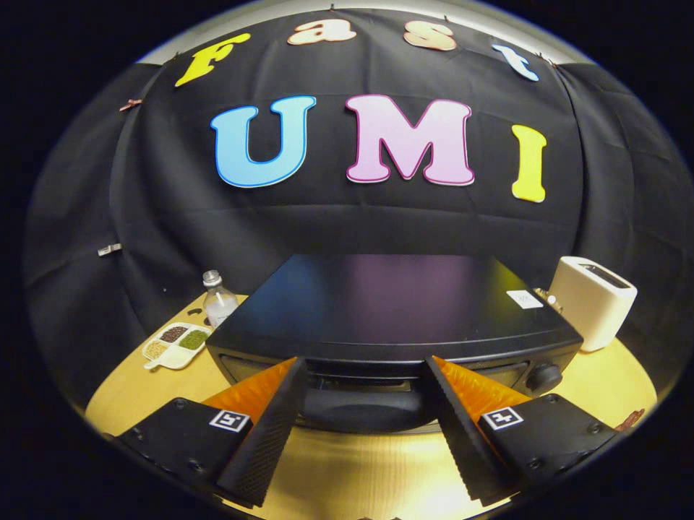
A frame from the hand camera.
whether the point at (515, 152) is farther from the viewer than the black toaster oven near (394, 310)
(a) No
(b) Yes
(b)
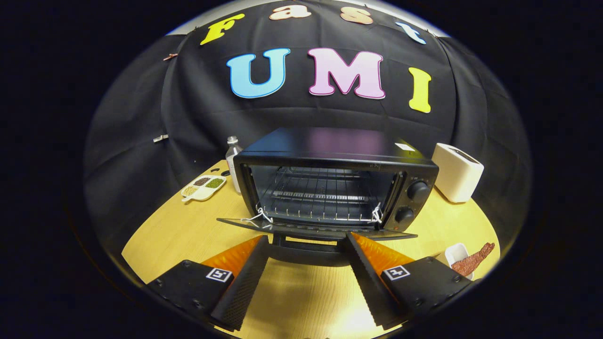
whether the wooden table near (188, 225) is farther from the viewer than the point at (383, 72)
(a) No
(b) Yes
(a)
